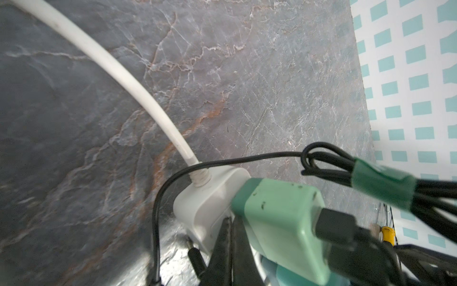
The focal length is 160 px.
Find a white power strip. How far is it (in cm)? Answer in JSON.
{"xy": [202, 204], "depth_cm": 8.8}
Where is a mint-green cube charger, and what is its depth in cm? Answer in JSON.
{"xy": [278, 206], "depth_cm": 7.4}
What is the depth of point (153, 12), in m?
0.107
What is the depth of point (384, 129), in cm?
43.8
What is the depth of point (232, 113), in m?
0.143
